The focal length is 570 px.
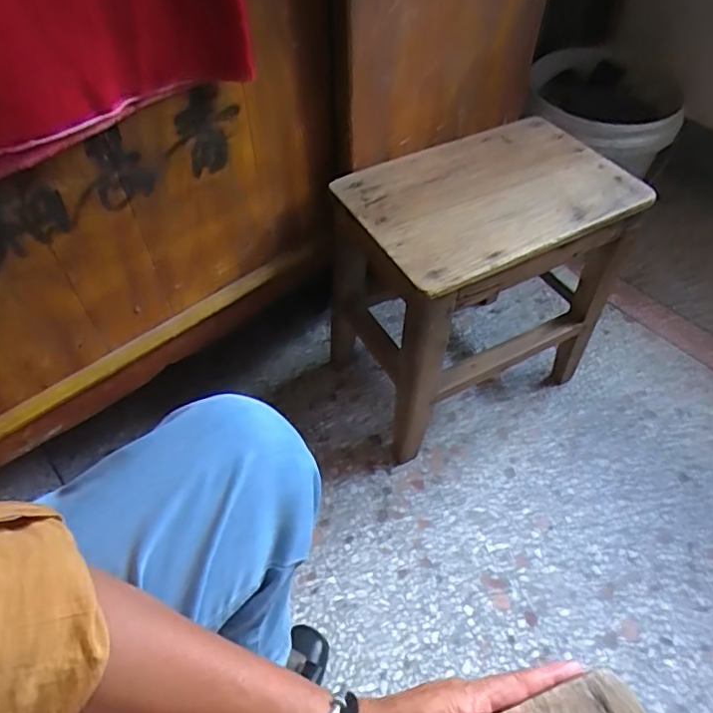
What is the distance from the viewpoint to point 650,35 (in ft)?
3.627

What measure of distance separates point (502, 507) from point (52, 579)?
60.9 centimetres

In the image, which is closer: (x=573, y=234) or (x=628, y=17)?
(x=573, y=234)

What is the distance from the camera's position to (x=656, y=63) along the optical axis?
112.0 centimetres

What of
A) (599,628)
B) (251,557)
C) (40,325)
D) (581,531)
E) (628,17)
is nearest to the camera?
(251,557)

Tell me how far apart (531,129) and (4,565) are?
0.737 meters

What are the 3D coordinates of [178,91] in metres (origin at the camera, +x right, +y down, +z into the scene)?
(-0.157, -0.233, 0.500)

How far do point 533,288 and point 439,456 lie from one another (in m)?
0.402

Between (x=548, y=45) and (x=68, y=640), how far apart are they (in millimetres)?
1326

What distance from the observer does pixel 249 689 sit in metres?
0.298

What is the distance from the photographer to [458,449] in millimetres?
834

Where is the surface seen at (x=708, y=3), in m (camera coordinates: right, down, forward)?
(0.657, -0.658, 1.062)

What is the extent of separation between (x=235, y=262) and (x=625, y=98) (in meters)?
0.775

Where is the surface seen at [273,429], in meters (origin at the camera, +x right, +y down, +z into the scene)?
(-0.057, 0.050, 0.390)

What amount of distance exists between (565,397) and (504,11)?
548 mm

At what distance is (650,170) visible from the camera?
3.346 feet

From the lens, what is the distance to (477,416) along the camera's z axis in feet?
2.855

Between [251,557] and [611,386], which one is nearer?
[251,557]

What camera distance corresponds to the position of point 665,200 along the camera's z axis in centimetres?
119.9

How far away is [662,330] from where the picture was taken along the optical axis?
98.9 centimetres

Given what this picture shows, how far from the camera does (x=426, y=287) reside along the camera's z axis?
0.559 meters

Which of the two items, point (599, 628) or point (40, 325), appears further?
point (599, 628)

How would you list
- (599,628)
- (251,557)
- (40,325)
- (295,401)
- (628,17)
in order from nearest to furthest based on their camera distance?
(251,557) < (40,325) < (599,628) < (295,401) < (628,17)
